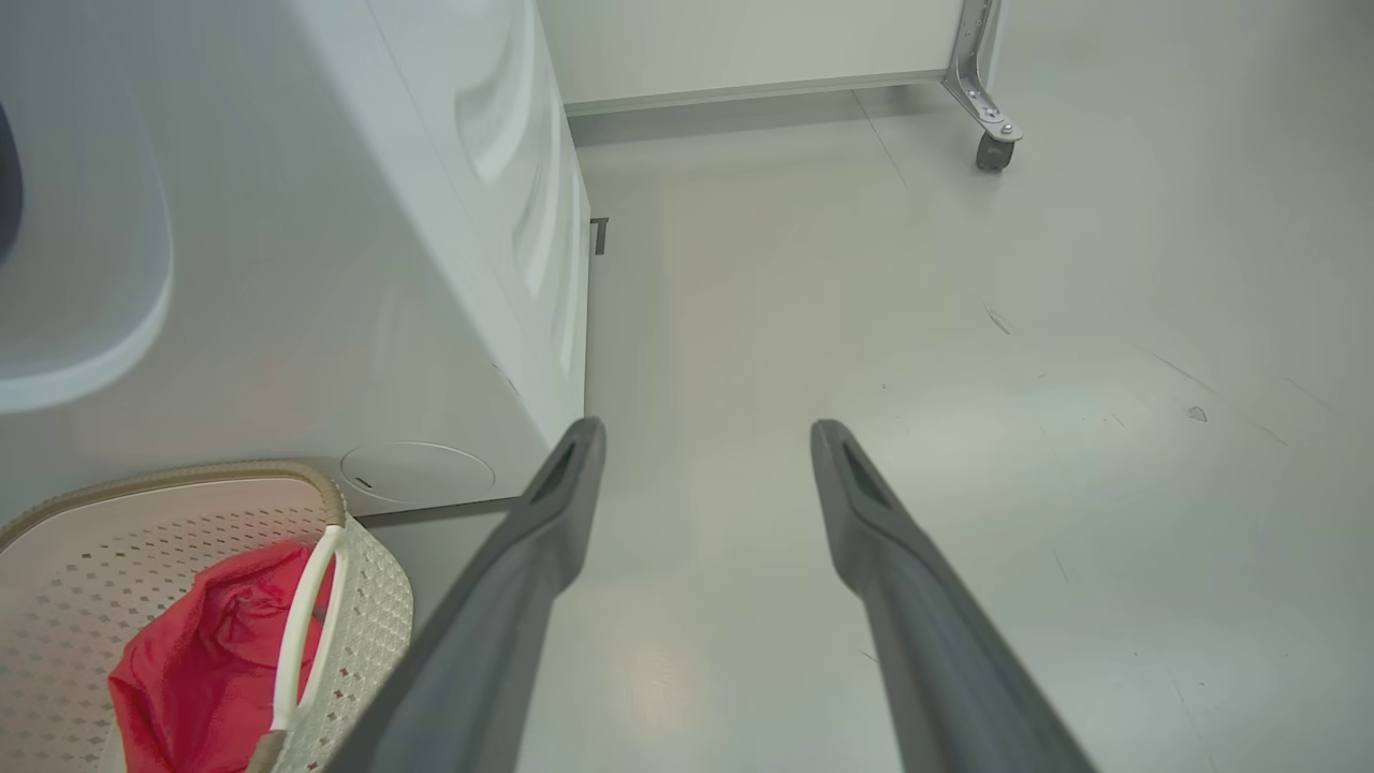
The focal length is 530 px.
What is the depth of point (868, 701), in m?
0.361
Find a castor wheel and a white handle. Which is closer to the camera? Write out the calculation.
Castor wheel: pixel (994, 151), depth ≈ 72.4 cm
White handle: pixel (288, 710), depth ≈ 25.7 cm
Comparison: 25.7 < 72.4
Closer to the camera: white handle
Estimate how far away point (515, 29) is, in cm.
43.2
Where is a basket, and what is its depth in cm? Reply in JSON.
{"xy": [107, 549], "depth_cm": 38.7}
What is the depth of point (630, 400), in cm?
54.5
